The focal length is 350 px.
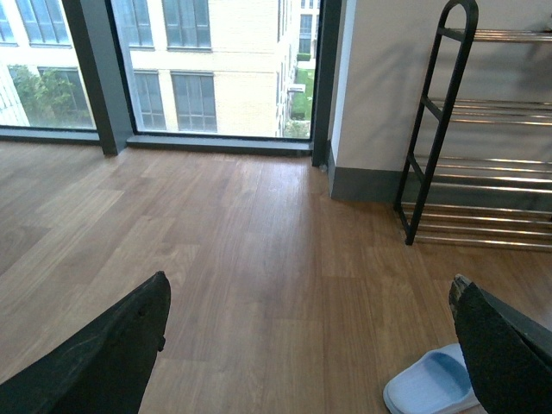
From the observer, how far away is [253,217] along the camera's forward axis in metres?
1.02

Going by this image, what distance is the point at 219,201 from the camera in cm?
110.9

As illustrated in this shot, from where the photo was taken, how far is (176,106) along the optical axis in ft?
5.39

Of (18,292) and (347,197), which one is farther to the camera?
(347,197)

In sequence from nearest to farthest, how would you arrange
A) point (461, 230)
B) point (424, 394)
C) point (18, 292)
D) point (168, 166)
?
point (424, 394) → point (18, 292) → point (461, 230) → point (168, 166)

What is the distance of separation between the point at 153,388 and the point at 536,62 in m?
1.10

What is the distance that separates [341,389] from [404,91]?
2.541 ft

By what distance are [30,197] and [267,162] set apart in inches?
32.74

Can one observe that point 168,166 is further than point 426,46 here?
Yes

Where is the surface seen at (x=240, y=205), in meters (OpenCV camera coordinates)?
(-0.112, -0.019, 1.090)

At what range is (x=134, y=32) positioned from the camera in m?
1.50

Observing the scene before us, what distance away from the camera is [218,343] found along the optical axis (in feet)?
2.15

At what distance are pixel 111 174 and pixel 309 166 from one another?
74.7 centimetres

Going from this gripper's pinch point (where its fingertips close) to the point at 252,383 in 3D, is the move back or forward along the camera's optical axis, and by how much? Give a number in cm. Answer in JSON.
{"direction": "forward", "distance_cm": 48.6}

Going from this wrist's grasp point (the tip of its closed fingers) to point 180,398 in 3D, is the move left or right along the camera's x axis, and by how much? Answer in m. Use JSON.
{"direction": "left", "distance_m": 0.166}

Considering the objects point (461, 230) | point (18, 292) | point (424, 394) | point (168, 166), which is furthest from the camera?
point (168, 166)

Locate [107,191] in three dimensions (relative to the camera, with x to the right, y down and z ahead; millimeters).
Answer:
(-567, -67, 1153)

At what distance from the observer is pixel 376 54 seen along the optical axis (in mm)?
902

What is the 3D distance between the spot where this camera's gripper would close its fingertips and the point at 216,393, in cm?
55.8

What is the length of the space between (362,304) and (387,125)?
1.803ft

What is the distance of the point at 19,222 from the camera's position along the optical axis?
0.99 metres

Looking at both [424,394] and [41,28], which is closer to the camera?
[424,394]

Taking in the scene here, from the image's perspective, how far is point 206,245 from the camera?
35.57 inches

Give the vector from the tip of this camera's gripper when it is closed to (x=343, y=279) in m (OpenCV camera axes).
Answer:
(0.149, 0.135, 0.700)

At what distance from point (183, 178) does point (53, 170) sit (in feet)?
1.69

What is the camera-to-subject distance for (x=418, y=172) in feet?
3.06

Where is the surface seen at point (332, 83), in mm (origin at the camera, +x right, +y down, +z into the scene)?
(208, -472, 1262)
